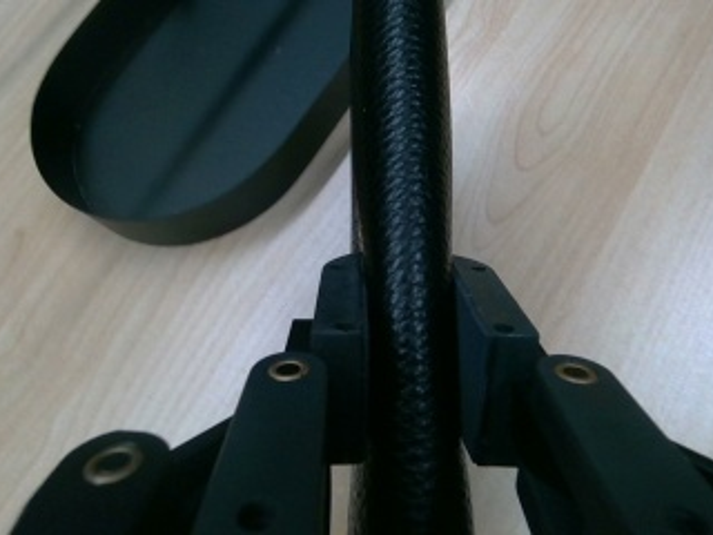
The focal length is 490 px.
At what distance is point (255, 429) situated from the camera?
6.0 centimetres

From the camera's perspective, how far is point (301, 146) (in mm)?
231

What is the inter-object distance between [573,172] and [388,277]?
0.160 meters

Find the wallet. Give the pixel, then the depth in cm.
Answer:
[402, 168], 9.8 cm

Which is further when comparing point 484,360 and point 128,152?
point 128,152

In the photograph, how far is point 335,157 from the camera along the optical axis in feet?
0.801

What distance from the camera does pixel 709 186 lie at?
204mm

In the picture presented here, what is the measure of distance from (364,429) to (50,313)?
22.8 centimetres

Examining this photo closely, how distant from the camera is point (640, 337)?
190mm

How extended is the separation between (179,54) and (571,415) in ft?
0.987

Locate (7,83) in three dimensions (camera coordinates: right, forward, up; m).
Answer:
(-0.225, 0.310, 0.119)

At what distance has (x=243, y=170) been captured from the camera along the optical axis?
250 mm

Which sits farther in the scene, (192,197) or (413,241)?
(192,197)

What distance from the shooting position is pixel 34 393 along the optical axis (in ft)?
0.761

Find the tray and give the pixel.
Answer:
(94, 210)

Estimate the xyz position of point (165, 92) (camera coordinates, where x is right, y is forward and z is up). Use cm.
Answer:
(-11.1, 28.1, 10.2)

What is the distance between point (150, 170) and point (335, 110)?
108 millimetres

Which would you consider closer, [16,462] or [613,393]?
[613,393]

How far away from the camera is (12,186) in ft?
0.918
